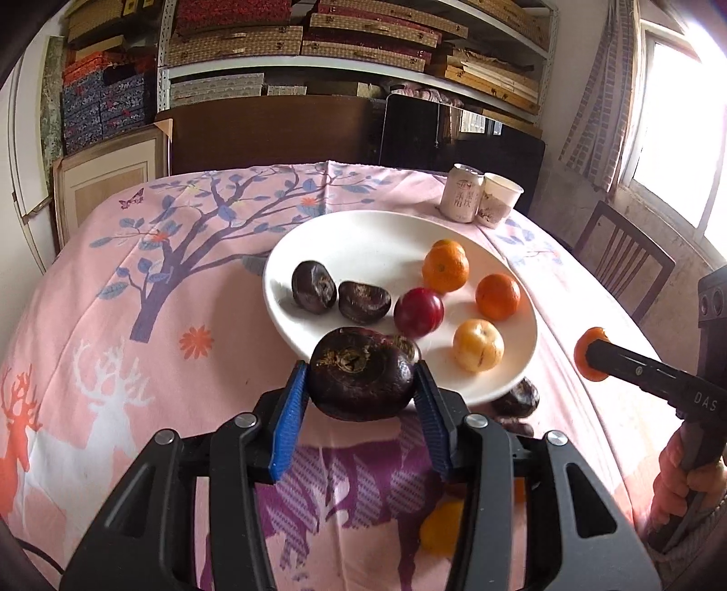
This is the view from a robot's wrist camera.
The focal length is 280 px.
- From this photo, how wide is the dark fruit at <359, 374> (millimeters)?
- 43 millimeters
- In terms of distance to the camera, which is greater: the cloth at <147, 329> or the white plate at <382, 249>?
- the white plate
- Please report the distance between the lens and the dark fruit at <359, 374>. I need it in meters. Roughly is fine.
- 0.11 meters
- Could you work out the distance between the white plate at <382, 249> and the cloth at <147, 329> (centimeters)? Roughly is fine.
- 26 centimeters
